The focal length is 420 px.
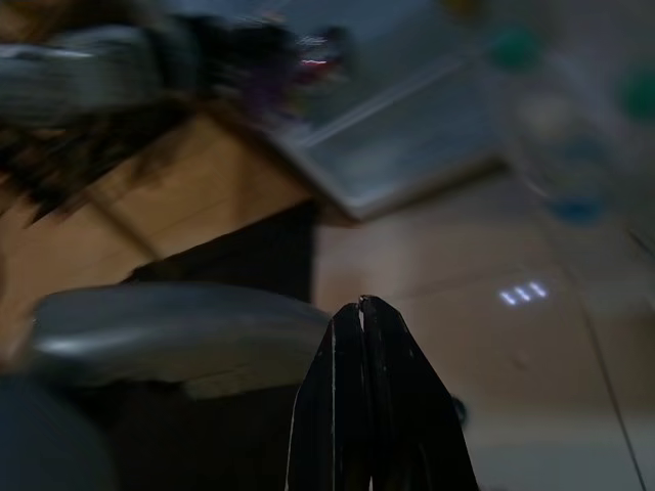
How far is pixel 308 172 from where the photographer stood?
2.984 ft

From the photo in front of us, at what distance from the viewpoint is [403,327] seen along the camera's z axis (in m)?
0.090

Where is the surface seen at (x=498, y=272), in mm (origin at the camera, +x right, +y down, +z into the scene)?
(337, 67, 812)

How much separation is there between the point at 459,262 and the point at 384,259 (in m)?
0.167

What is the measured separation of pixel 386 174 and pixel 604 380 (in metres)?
0.551

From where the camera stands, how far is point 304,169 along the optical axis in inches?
35.53

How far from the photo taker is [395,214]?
3.247ft

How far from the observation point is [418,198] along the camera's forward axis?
0.980m

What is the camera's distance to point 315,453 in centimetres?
6.7

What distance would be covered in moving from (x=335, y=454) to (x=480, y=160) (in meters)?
0.906

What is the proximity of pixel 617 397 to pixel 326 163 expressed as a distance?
66.6 cm

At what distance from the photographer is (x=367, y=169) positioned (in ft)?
3.020

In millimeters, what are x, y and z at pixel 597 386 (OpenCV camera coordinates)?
(421, 230, 641)

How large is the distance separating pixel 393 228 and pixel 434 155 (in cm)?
19.0

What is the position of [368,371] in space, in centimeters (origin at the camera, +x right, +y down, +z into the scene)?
(0.8, 2.6, 8.0)

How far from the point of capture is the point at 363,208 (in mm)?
992

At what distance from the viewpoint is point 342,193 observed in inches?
37.77
